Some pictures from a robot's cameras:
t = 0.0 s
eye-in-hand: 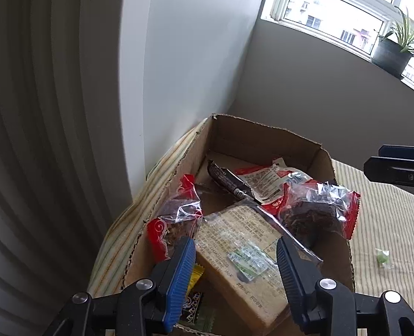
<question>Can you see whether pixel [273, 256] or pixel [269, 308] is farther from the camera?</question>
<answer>I think pixel [273, 256].</answer>
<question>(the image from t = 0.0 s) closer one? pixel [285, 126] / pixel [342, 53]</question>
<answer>Pixel [342, 53] is closer.</answer>
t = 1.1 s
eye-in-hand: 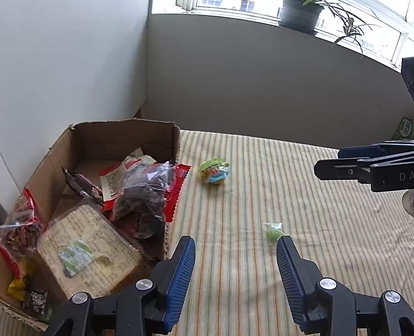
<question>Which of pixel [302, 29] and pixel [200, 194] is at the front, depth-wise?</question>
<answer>Pixel [200, 194] is closer.</answer>
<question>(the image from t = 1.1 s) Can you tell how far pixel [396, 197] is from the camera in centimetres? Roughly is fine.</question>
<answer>The depth is 30 centimeters.</answer>
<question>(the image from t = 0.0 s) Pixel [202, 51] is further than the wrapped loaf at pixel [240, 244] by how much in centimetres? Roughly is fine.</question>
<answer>by 12 centimeters</answer>
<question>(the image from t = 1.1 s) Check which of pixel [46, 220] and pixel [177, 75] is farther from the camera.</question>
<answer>Pixel [177, 75] is the farther one.</answer>
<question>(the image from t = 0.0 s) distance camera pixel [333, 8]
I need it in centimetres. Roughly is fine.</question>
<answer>99 centimeters, roughly.</answer>
